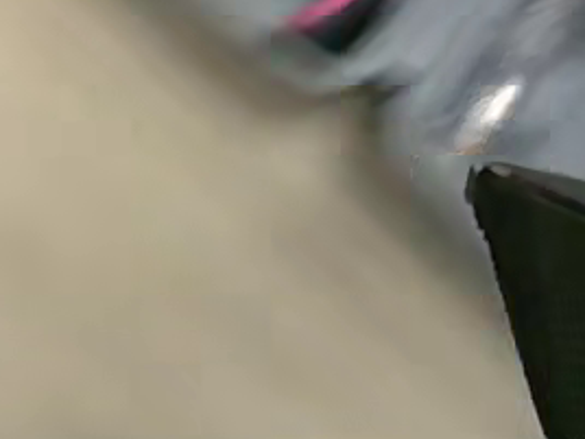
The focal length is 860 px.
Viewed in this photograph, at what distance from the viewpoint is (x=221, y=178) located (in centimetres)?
19.5

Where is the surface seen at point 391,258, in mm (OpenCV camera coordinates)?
(21, 9, 206)

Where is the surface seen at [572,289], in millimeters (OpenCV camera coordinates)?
(25, 6, 87)

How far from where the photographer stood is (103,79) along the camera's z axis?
0.192 metres

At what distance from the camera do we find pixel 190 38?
0.204 m

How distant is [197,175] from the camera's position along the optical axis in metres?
0.193

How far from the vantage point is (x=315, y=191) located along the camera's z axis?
0.669 ft

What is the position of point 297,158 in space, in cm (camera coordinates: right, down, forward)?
(0.1, -1.4, 20.4)

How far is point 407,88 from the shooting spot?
0.705 ft

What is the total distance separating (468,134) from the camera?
0.216 metres

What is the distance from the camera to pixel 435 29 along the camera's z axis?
8.93 inches

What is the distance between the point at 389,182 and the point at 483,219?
108 millimetres

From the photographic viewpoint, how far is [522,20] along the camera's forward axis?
0.242 metres
